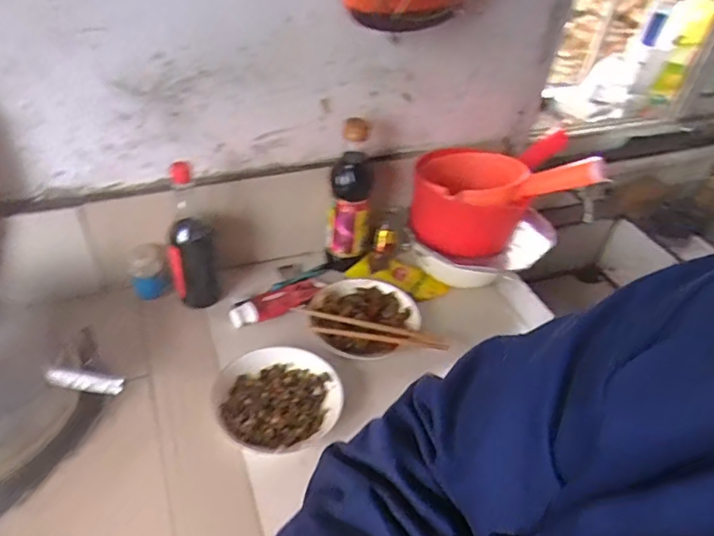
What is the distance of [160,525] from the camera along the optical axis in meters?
0.604

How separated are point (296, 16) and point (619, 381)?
2.073 feet

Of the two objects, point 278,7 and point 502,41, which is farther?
point 502,41

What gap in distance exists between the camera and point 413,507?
0.355m

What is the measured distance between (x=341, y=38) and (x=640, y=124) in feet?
2.794

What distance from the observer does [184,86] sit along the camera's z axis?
0.741m

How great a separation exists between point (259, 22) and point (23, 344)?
0.521 m

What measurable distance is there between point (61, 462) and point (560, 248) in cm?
109.5

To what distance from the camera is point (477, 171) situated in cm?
92.8

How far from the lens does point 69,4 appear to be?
0.625 m

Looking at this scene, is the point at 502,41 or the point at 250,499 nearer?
the point at 250,499

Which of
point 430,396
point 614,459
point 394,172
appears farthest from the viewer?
point 394,172

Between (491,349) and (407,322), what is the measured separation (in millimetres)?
480

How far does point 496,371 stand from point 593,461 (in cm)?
12.5

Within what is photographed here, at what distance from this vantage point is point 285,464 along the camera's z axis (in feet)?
2.124

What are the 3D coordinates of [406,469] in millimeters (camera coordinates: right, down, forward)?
(34, 141, 365)

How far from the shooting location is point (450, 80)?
92.4 cm

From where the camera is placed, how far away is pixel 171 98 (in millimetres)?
742

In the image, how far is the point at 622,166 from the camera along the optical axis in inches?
49.51

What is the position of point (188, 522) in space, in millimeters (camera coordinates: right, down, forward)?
(-196, 297, 595)

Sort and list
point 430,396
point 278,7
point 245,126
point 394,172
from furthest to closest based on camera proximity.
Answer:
point 394,172 → point 245,126 → point 278,7 → point 430,396

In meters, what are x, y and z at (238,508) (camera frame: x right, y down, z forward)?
(-0.140, 0.284, 0.607)

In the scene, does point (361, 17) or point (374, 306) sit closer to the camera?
point (361, 17)
